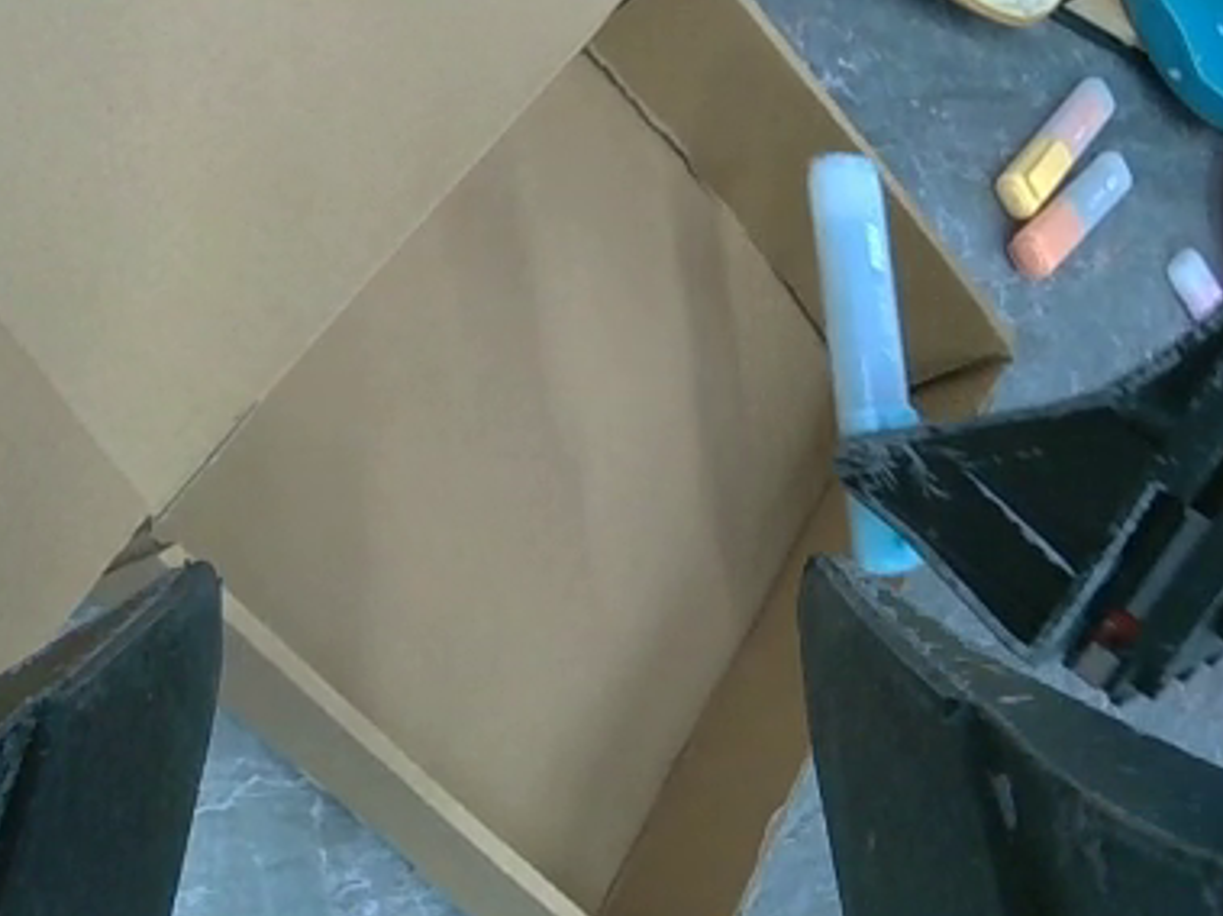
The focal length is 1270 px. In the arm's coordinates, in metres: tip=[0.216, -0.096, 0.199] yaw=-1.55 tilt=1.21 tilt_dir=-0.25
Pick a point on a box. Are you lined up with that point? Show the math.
Box: pixel (46, 82)
Where the gripper would land if lowered vertically: (53, 668)
Error right in the image ≈ -0.035 m
Error up in the image ≈ 0.102 m
Image right, in the arm's axes = (cos(yaw), sin(yaw)) = (cos(-1.55), sin(-1.55)) = (0.021, -1.000)
Image up, in the arm's axes = (-sin(yaw), cos(yaw)) = (1.000, 0.021)
Move = error right × image right + error up × image up = -0.035 × (0.021, -1.000) + 0.102 × (1.000, 0.021) = (0.101, 0.037) m
Goal = tip + move = (0.216, -0.096) + (0.101, 0.037) = (0.317, -0.059) m
Distance to move = √(0.101² + 0.037²) = 0.108 m
Lined up (within 0.02 m)? 0.108 ≥ 0.02, so no
